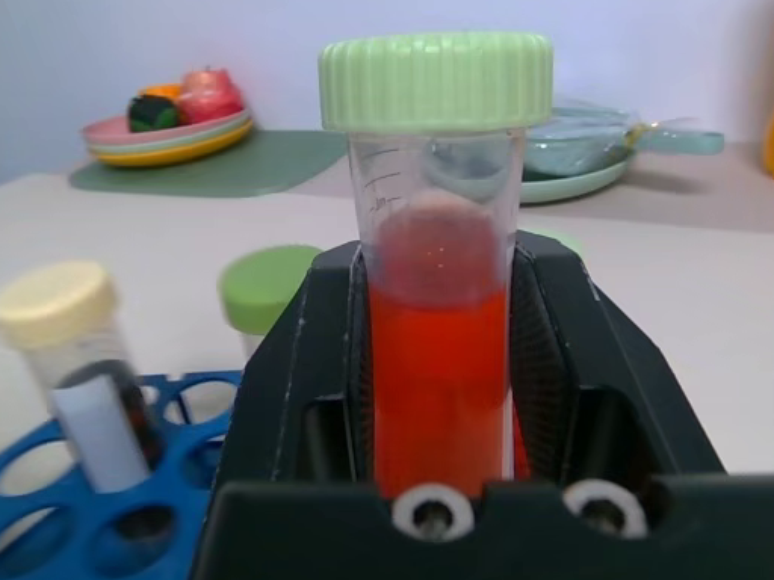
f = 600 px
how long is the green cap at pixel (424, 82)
1 inch
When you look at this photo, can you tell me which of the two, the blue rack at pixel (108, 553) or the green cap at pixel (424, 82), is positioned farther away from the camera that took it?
the blue rack
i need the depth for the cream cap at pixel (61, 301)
7 inches
